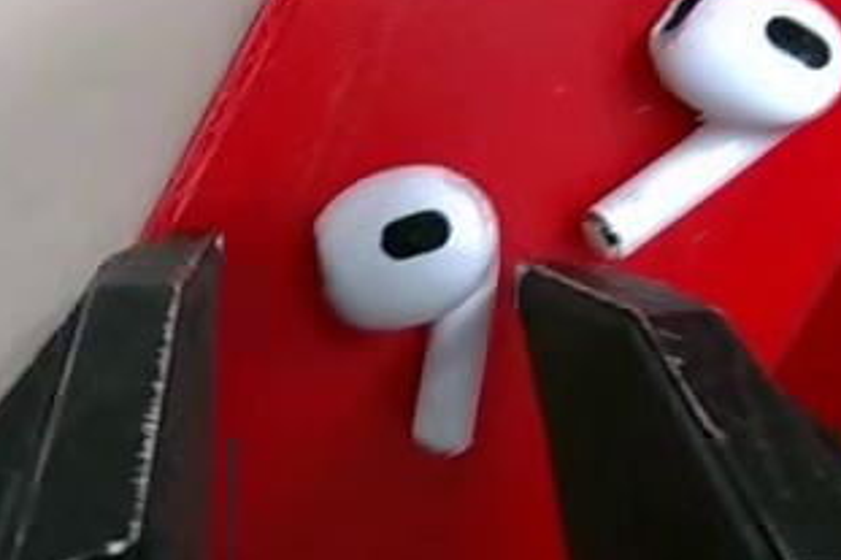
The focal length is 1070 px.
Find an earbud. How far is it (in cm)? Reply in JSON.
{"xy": [742, 44], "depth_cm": 10.4}
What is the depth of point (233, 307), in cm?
11.0
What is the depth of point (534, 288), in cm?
10.9
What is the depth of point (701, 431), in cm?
6.9
